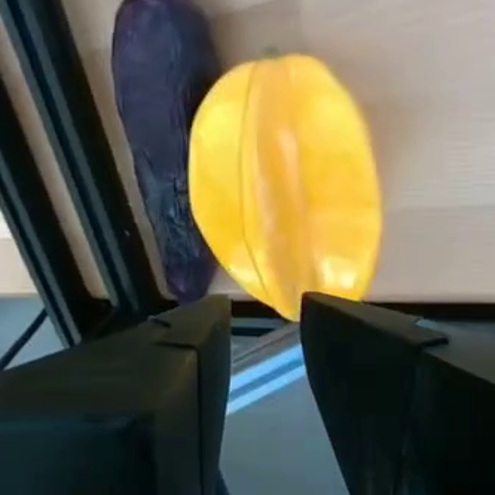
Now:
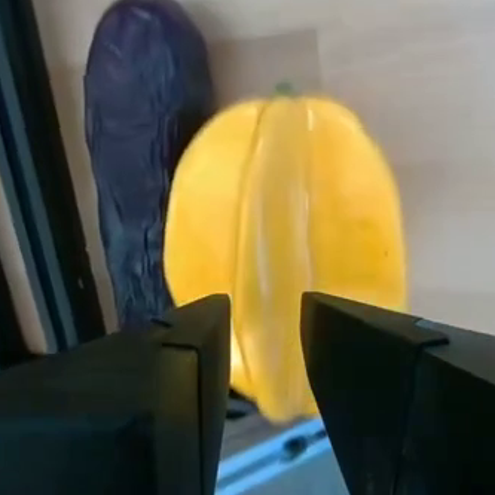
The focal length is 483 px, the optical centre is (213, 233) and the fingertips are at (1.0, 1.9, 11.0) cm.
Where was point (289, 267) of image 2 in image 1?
[285, 199]
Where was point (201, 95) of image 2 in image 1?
[206, 64]
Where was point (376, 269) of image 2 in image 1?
[356, 193]
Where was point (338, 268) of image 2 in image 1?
[324, 196]
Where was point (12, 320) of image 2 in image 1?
[75, 272]
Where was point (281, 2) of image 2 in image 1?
out of view
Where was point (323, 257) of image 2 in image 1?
[311, 189]
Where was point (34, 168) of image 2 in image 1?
[79, 140]
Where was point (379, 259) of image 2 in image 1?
[357, 185]
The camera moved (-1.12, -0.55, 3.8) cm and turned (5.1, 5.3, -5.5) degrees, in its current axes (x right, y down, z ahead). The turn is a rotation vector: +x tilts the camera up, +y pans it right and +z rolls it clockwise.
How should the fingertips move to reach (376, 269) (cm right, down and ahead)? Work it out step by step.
In image 1: (356, 193)
Lens distortion: small
With the camera's turn undone = (356, 193) rotated by (-5.1, -5.3, 5.5) degrees = (309, 248)
Disparity in x = 309 - 376 = -67 px
Pixels from centre = 309 - 213 = 96 px
Depth = (focal length * move right - pixels from centre * move ahead) / disparity = (483 * (-1.12) - 96 * 3.8) / (-67) = (-540.96 - 364.8) / (-67) = -905.76 / (-67) = 13.5 cm
Right of the camera = (x - centre x) * depth / focal length = (376 - 213) * 13.5 / 483 = 4.6 cm
Down from the camera = (y - centre y) * depth / focal length = (269 - 233) * 13.5 / 483 = 1.0 cm
Offset = (right, down, depth) - fingertips = (4.6, 1.0, 13.5) - (1.0, 1.9, 11.0) = (3.6, -0.9, 2.5) cm
Between the fingers? no
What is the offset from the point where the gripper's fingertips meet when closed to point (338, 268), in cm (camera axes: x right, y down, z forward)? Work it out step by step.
In image 1: (324, 196)
Lens distortion: small
With the camera's turn undone = (324, 196) rotated by (-5.1, -5.3, 5.5) degrees = (279, 248)
Disparity in x = 279 - 338 = -59 px
Pixels from centre = 279 - 213 = 66 px
Depth = (focal length * move right - pixels from centre * move ahead) / disparity = (483 * (-1.12) - 66 * 3.8) / (-59) = (-540.96 - 250.8) / (-59) = -791.76 / (-59) = 13.4 cm
Right of the camera = (x - centre x) * depth / focal length = (338 - 213) * 13.4 / 483 = 3.5 cm
Down from the camera = (y - centre y) * depth / focal length = (268 - 233) * 13.4 / 483 = 1.0 cm
Offset = (right, down, depth) - fingertips = (3.5, 1.0, 13.4) - (1.0, 1.9, 11.0) = (2.5, -0.9, 2.4) cm
Between the fingers? no
